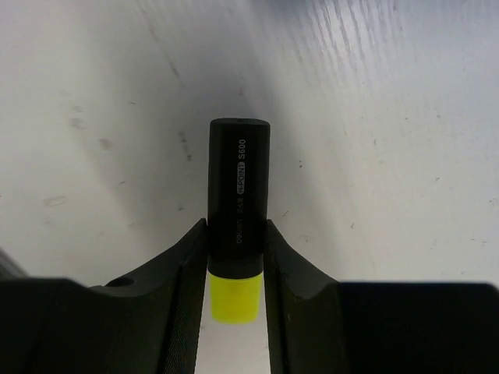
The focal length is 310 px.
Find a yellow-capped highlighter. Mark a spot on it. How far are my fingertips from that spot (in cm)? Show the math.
Where the fingertips would meet: at (236, 225), depth ≈ 14.9 cm
Yellow-capped highlighter: at (239, 142), depth ≈ 12.1 cm
Forward = object depth - fingertip depth = 12.1 - 14.9 = -2.8 cm
Right of the fingertips ≈ 0.2 cm
Down from the fingertips ≈ -3.6 cm
Straight-line distance = √(forward² + right² + down²) = √((-2.8)² + 0.2² + (-3.6)²) = 4.6 cm
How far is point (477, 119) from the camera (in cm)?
13.9
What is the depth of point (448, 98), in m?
0.135
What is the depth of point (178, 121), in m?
0.143
